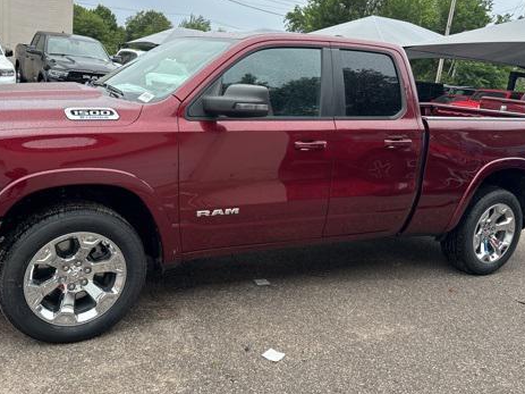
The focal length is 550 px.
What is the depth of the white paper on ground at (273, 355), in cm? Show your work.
Edge pixels: (263, 352), (282, 359)
Physical size ~ 11.7 cm
Apparent size = sqrt((282 - 263)**2 + (359 - 352)**2) = 20 px
Distance = focal length * physical size / apparent size = 550 * 11.7 / 20 = 321.8 cm
